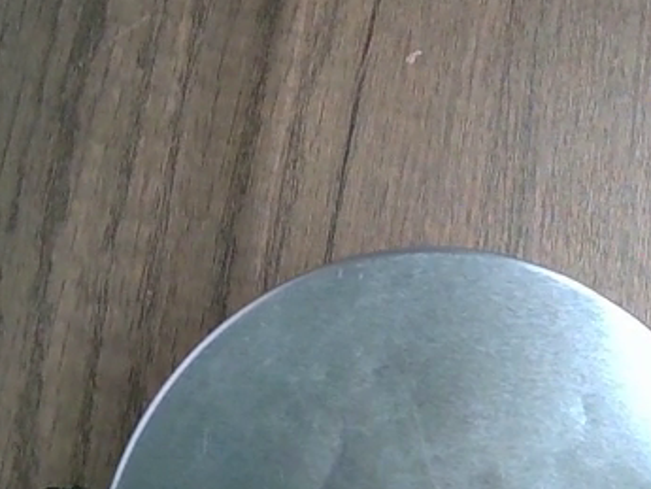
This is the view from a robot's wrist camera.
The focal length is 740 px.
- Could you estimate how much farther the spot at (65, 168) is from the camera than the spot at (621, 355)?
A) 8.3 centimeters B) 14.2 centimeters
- A
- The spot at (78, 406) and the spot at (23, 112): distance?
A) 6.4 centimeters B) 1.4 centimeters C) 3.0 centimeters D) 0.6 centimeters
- A
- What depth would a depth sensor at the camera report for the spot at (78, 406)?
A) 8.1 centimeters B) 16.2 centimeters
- B
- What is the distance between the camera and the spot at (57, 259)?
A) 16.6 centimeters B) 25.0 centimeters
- A
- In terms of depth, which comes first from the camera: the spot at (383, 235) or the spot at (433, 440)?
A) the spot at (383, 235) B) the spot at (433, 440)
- B
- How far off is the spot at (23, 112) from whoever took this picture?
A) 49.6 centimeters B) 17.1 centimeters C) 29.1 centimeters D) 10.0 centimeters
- B
